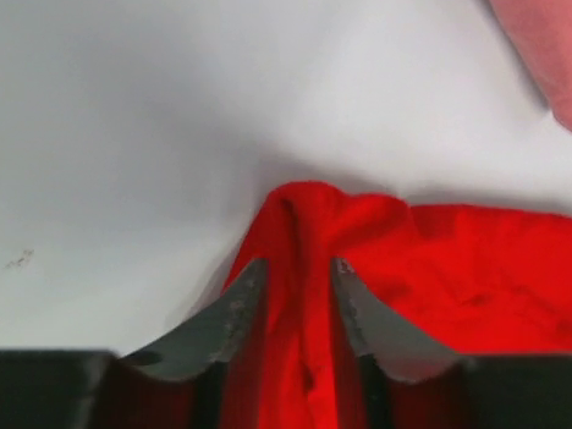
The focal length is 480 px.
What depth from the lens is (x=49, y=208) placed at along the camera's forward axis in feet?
0.459

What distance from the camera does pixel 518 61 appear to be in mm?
209

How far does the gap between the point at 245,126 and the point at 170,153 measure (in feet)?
0.086

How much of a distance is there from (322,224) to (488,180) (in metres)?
0.103

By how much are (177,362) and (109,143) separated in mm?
89

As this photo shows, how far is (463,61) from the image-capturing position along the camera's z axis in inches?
7.65

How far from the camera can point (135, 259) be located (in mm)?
155

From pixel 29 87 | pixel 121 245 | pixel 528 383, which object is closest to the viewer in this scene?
pixel 528 383

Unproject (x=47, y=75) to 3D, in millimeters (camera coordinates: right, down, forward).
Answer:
(-65, -38, 131)

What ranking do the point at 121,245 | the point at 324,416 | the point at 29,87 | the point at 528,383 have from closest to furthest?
the point at 528,383 < the point at 29,87 < the point at 121,245 < the point at 324,416

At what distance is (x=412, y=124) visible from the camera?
19.1 centimetres

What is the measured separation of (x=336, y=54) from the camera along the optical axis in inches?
6.60

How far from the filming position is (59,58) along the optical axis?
0.429 ft

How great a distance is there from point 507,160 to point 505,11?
71mm

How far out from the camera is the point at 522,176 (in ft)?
0.760

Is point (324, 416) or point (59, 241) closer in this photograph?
point (59, 241)

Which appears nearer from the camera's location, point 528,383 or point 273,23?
point 528,383

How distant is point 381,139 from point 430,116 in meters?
0.026

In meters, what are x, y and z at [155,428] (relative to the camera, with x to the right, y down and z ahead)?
(-0.014, 0.022, 0.050)

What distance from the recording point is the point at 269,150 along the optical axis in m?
0.166

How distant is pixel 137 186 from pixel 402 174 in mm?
105

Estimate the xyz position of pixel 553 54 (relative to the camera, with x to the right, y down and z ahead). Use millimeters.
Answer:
(105, -63, 184)
